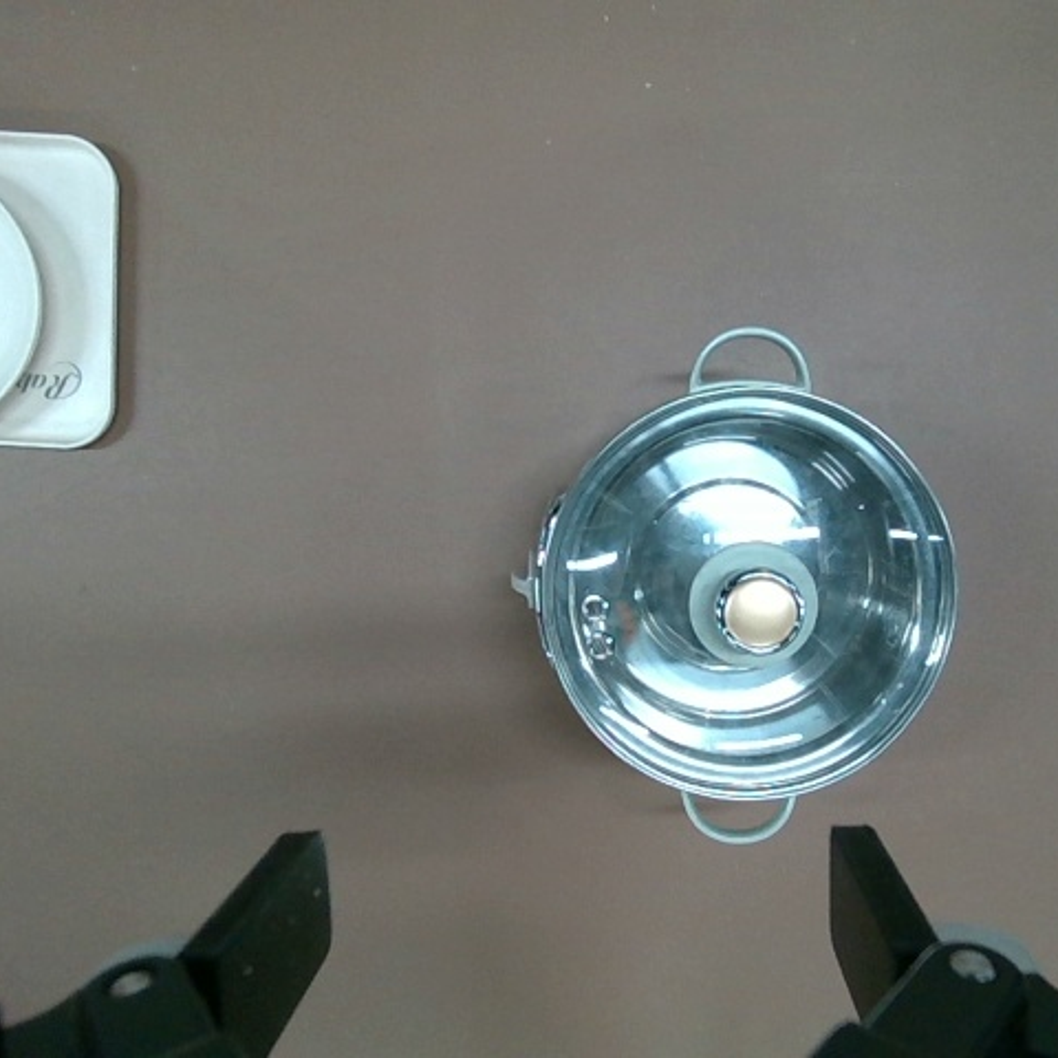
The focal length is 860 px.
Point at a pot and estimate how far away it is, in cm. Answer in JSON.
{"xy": [741, 589], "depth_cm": 44.9}
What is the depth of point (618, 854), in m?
0.638
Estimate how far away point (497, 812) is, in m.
0.636
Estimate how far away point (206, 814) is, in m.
0.636
